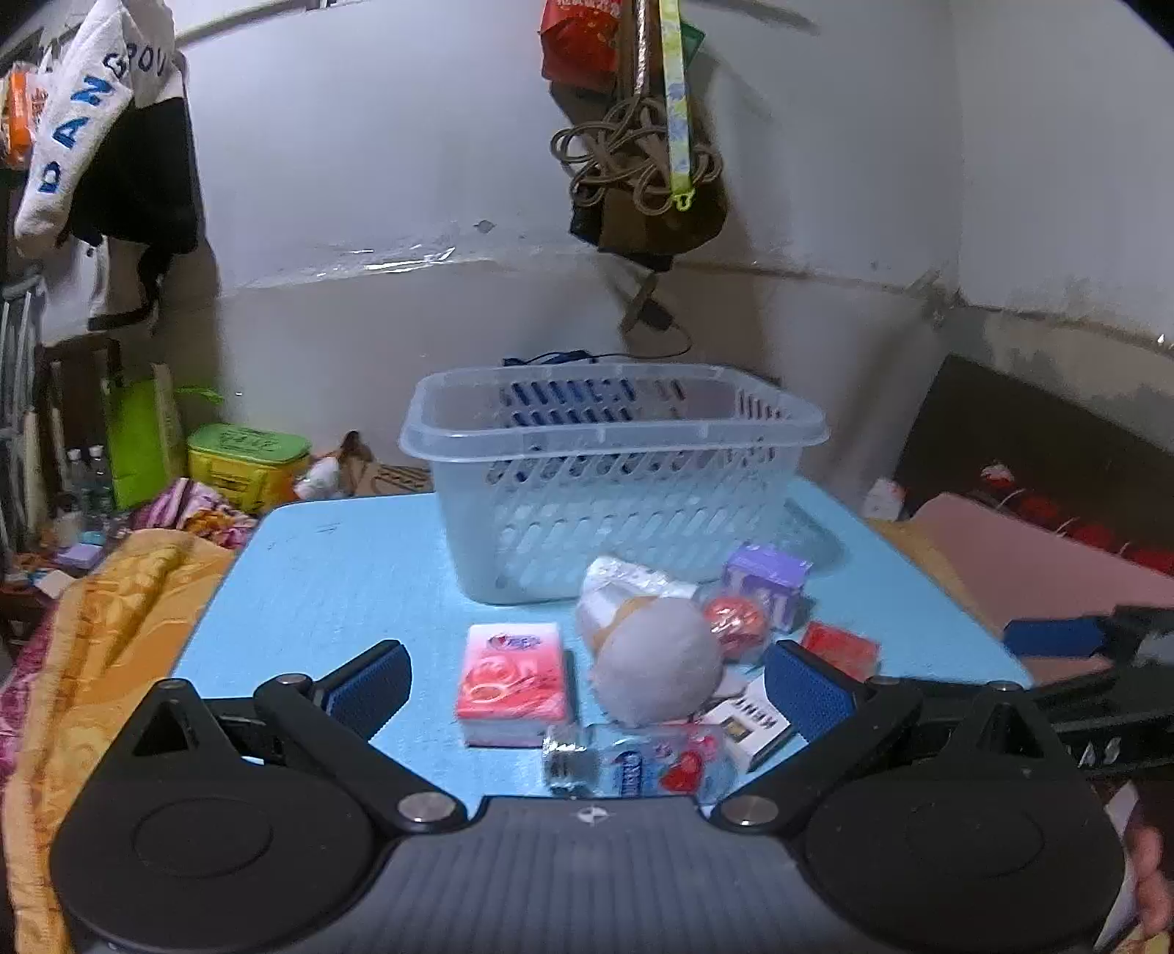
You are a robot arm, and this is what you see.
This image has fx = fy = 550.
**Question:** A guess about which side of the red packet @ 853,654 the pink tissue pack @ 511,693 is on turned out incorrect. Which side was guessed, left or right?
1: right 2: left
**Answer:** 1

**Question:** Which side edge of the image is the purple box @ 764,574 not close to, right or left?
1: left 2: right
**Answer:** 1

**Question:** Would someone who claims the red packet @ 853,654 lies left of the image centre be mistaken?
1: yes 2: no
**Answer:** 1

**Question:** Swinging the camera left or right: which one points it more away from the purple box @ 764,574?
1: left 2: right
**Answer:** 1

